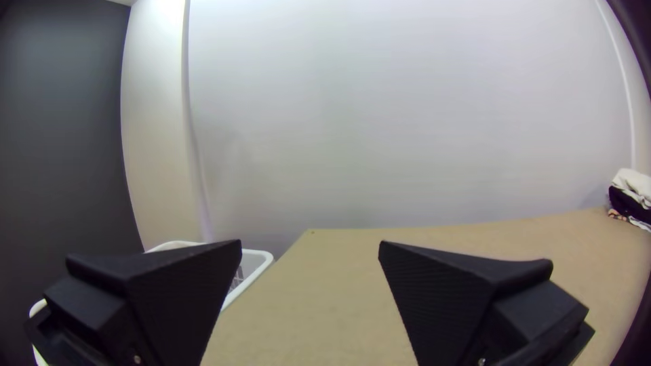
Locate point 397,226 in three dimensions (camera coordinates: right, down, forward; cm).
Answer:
(24.3, 10.6, 60.7)

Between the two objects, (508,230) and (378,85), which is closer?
(508,230)

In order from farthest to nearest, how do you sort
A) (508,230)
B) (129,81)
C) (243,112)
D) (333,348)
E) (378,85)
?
(129,81) > (243,112) > (378,85) > (508,230) > (333,348)

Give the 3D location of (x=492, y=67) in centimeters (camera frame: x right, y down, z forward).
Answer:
(49.9, -32.6, 42.5)

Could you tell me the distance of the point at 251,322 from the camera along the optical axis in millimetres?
270

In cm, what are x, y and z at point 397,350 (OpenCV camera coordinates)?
(9.4, 17.4, 19.2)

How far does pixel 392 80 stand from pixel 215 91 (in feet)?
1.78

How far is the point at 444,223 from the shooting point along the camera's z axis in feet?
1.82

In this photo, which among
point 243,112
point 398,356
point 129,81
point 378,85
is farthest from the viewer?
point 129,81

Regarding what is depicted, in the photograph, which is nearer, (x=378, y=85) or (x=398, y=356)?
(x=398, y=356)

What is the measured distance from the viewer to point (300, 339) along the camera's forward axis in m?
0.23

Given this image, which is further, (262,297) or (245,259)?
(245,259)

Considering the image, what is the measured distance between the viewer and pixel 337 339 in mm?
228

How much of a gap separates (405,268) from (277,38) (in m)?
0.70

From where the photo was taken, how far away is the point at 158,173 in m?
0.82

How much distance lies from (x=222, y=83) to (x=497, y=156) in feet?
2.77

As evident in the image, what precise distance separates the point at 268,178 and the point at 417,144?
43.3 centimetres

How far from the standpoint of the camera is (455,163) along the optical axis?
528 mm

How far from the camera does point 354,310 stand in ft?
0.91

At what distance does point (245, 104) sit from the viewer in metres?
0.65

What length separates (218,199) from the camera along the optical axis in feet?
2.50

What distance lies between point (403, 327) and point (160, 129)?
964 mm

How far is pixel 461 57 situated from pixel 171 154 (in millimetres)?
999
